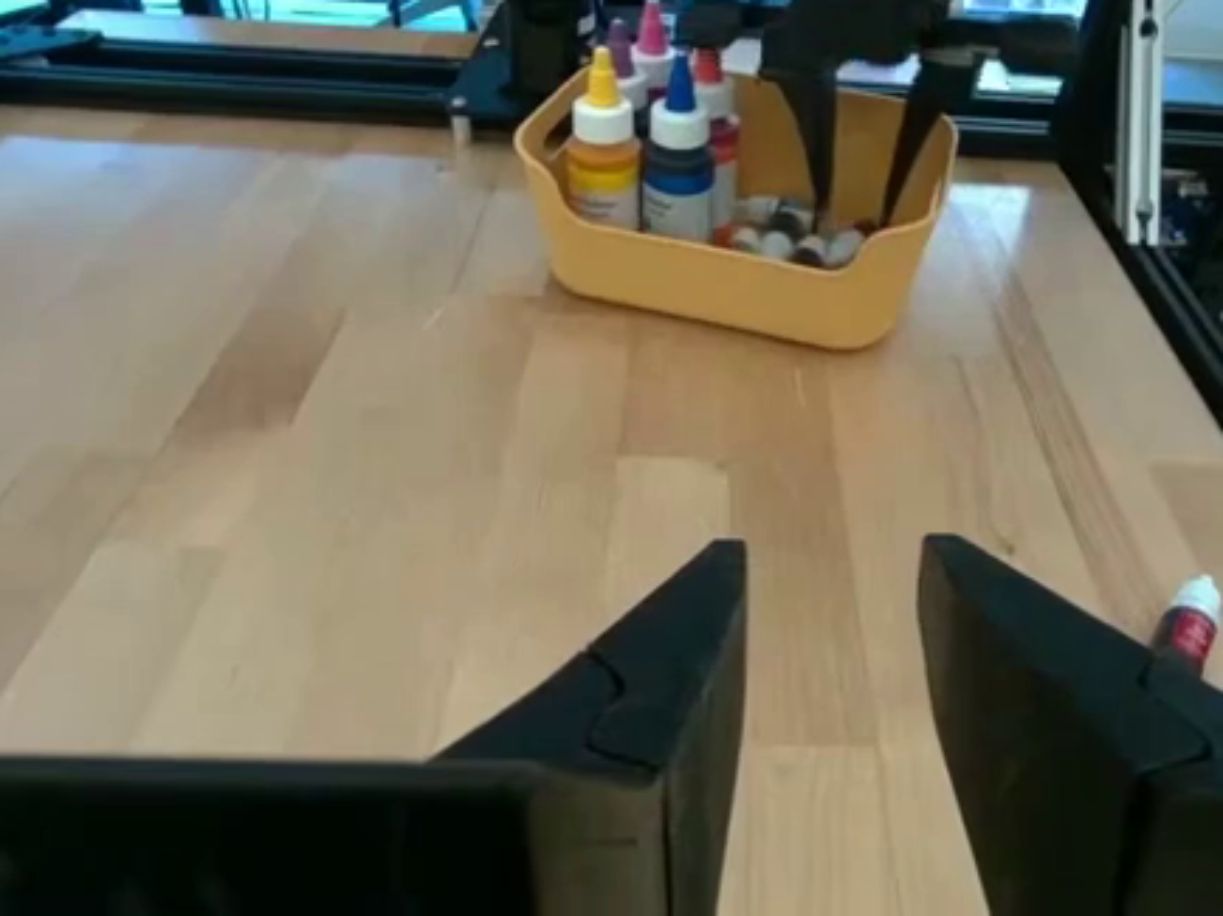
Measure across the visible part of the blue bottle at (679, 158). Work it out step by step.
Real size ≈ 8.3 cm
Opposite edges: (679, 54), (679, 235)
Size in pixels = 235 − 54 = 181 px
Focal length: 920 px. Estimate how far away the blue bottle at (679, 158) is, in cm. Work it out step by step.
Depth = focal length × real size / size in pixels = 920 × 8.3 / 181 = 42.2 cm
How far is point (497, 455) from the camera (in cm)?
38.7
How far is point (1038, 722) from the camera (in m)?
0.07
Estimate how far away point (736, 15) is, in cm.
42.1
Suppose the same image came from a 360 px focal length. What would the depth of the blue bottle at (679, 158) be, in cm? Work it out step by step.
Depth = focal length × real size / size in pixels = 360 × 8.3 / 181 = 16.5 cm
